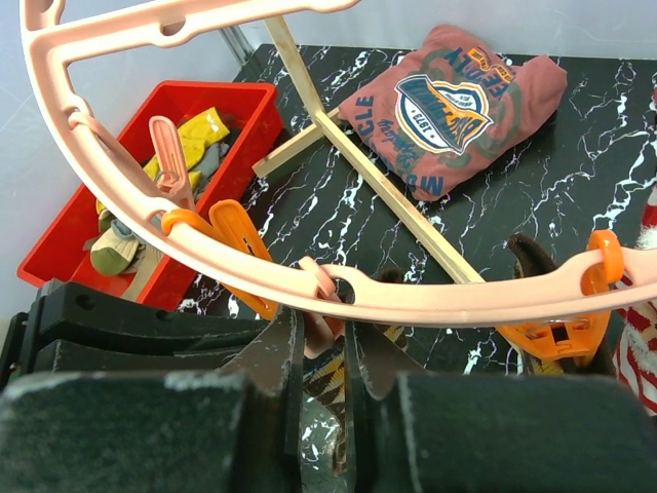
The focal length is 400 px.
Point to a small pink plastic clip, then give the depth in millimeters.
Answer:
(319, 276), 106 millimeters

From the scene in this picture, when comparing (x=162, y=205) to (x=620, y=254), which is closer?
(x=620, y=254)

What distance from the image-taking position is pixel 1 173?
613 mm

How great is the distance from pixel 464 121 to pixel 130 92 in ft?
1.97

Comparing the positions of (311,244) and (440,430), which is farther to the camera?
(311,244)

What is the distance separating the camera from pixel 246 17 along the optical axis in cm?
14.1

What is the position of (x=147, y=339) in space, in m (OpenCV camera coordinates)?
(-0.076, 0.036, 0.164)

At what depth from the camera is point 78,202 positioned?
0.69m

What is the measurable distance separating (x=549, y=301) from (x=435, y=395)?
75 mm

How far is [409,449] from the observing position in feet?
0.12

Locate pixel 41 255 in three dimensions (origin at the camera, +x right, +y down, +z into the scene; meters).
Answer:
(-0.475, 0.007, 0.649)

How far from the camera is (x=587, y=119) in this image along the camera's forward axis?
51.2 centimetres

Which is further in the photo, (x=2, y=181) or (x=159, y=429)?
(x=2, y=181)

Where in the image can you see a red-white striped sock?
[642,349]

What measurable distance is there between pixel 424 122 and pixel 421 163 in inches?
2.98

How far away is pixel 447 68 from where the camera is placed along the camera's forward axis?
0.60m

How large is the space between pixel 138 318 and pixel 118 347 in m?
0.01

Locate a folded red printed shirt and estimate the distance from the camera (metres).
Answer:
[452,103], 0.578 metres

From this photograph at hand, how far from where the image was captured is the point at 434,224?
51.4 cm

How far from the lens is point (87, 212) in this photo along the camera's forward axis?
698mm
